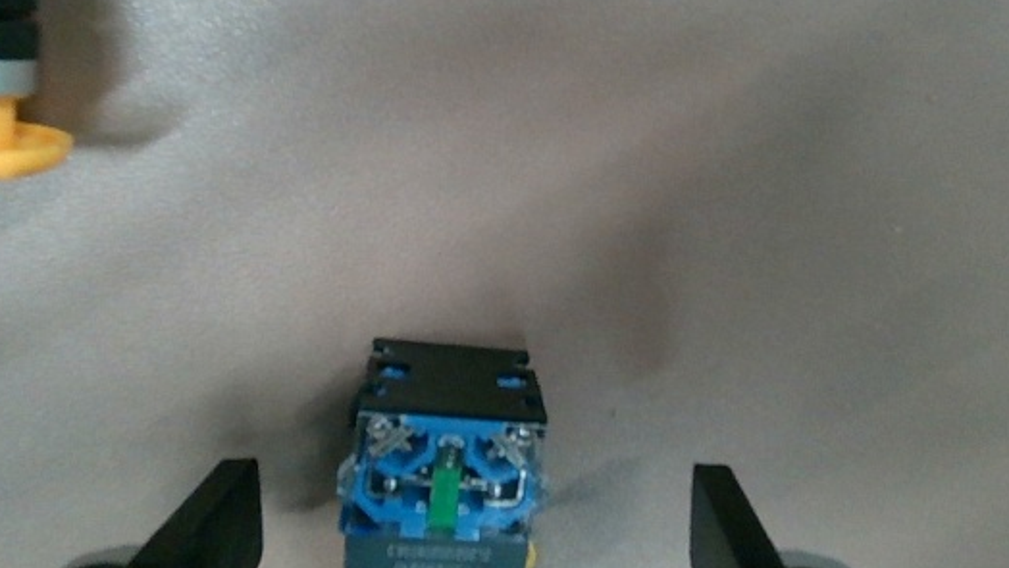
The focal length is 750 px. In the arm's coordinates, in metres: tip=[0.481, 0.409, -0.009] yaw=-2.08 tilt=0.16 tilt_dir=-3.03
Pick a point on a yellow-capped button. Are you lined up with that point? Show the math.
Yellow-capped button: at (441, 488)
Spot straight below the gripper: (483, 480)
Gap right in the image ≈ -0.008 m
Gap up in the image ≈ 0.019 m
Image right, in the arm's axes = (cos(yaw), sin(yaw)) = (cos(-2.08), sin(-2.08)) = (-0.487, -0.873)
Image up, in the arm's axes = (-sin(yaw), cos(yaw)) = (0.873, -0.487)
Move = gap right * image right + gap up * image up = -0.008 * (-0.487, -0.873) + 0.019 * (0.873, -0.487) = (0.020, -0.002) m
Target = tip + move = (0.481, 0.409) + (0.020, -0.002) = (0.501, 0.407) m
Distance to move = sqrt(0.020^2 + (-0.002)^2) = 0.02010 m
Lined up (within 0.02 m)? 0.02010 >= 0.02, so no
